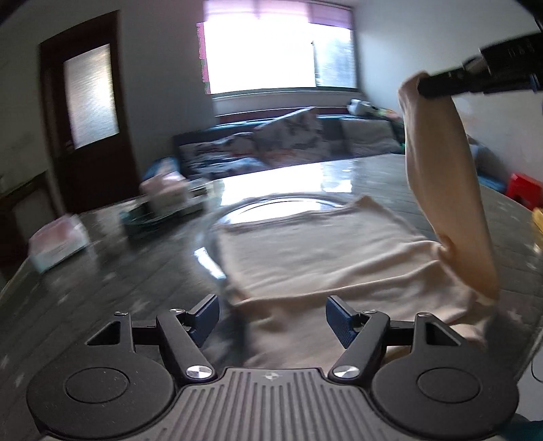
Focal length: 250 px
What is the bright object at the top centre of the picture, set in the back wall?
It is a window.

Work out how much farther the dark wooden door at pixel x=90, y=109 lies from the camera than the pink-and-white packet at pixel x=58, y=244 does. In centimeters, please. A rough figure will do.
Compared with the pink-and-white packet at pixel x=58, y=244, the dark wooden door at pixel x=90, y=109 is farther from the lens by 139cm.

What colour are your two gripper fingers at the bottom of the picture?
Black

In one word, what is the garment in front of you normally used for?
Wearing

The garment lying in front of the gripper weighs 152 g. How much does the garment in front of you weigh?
The garment weighs 152 g.

